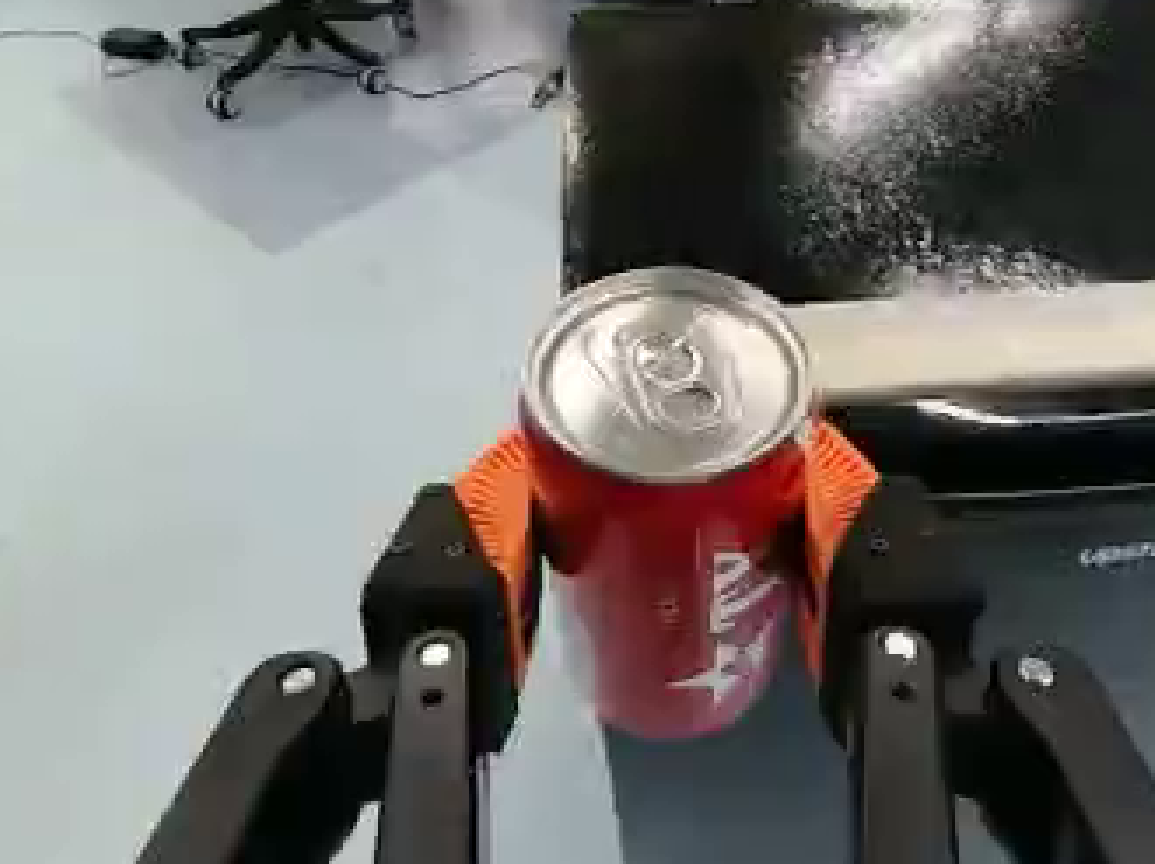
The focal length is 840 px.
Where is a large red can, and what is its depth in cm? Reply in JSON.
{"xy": [663, 390], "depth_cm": 16.2}
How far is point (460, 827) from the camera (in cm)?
10.2
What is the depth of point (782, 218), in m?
0.404
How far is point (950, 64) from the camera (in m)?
0.532
